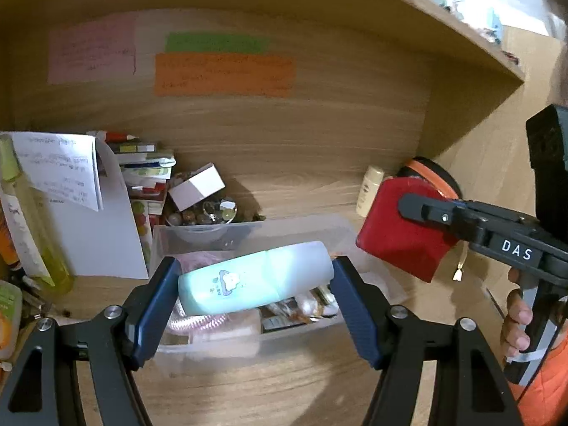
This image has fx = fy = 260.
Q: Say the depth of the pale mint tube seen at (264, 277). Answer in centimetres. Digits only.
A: 10.4
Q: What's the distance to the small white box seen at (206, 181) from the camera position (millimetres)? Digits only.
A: 340
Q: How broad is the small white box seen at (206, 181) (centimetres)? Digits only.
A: 3.4
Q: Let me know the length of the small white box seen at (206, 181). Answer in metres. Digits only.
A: 0.071
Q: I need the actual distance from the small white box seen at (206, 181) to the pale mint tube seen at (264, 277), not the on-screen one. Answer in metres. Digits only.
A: 0.252
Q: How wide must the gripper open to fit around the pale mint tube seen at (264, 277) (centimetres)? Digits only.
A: 2.3
